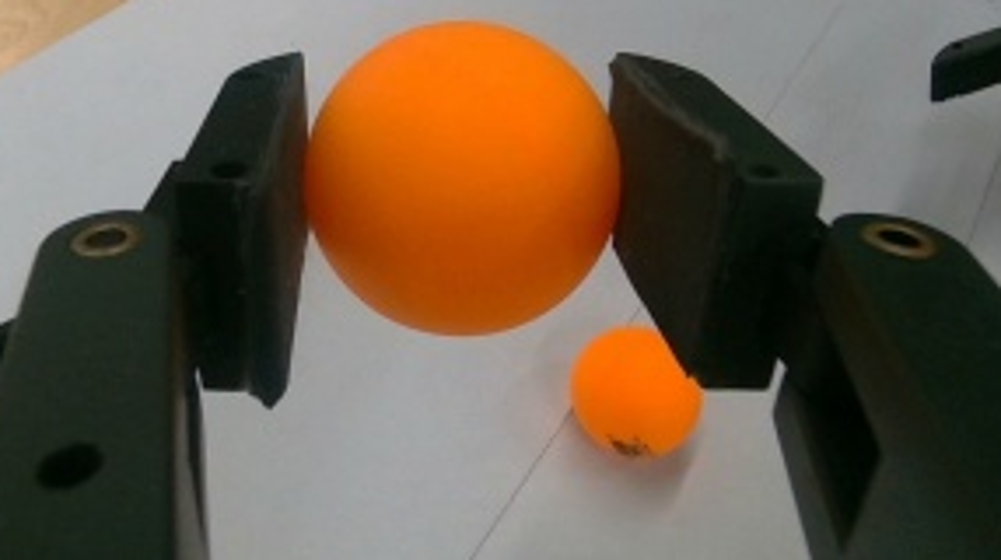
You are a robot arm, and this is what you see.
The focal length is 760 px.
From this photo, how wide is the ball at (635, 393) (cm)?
~3.8 centimeters.
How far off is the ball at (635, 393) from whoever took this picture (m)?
~0.224 meters.
